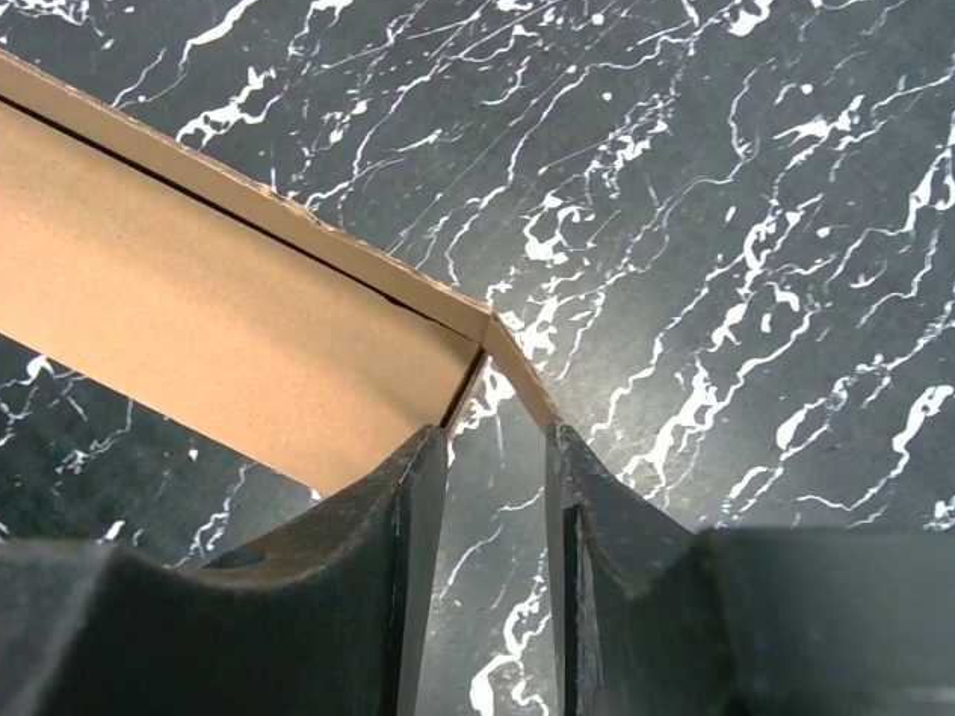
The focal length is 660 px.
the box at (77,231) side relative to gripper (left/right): left
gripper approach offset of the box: 68 millimetres
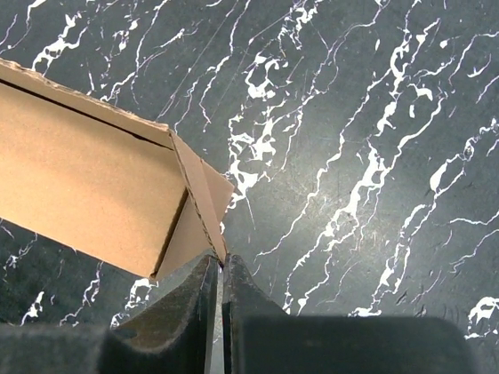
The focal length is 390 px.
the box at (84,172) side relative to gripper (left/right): left
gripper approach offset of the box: 49 millimetres
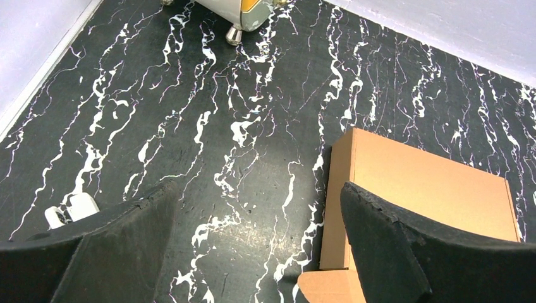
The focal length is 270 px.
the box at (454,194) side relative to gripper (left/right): right
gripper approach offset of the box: 114 millimetres
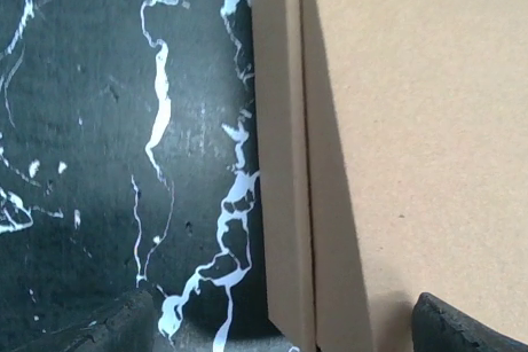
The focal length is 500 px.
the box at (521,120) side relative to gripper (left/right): right
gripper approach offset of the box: 66 millimetres
